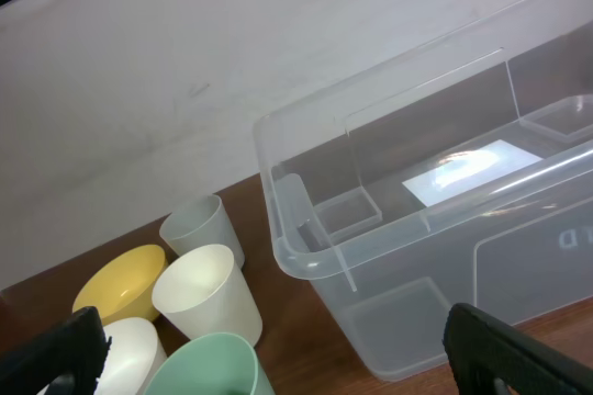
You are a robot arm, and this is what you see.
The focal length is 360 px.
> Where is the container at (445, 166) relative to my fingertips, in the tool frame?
You'd move 19.1 centimeters right, 7.5 centimeters down and 31.5 centimeters forward.
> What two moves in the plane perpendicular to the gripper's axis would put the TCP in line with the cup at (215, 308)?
The in-plane displacement from the gripper axis to the cup at (215, 308) amounts to 4.7 centimeters left and 12.0 centimeters down.
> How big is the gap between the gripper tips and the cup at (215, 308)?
About 18.5 centimeters from the cup at (215, 308).
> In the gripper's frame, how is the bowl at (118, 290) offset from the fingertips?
The hand-frame displacement from the fingertips to the bowl at (118, 290) is 20.6 centimeters left, 23.2 centimeters down and 28.4 centimeters forward.
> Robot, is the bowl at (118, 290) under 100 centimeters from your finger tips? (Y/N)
Y
